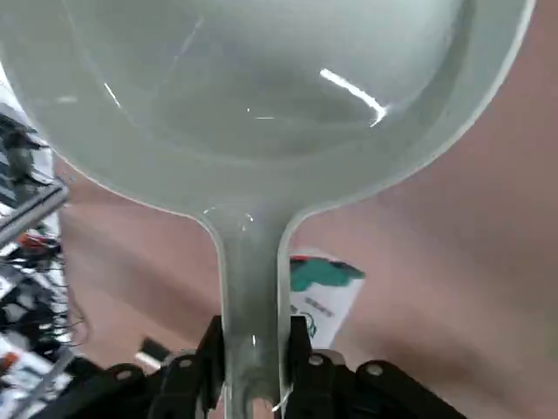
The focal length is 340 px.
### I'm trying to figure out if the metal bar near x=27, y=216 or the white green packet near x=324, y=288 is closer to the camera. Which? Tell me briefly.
Looks like the white green packet.

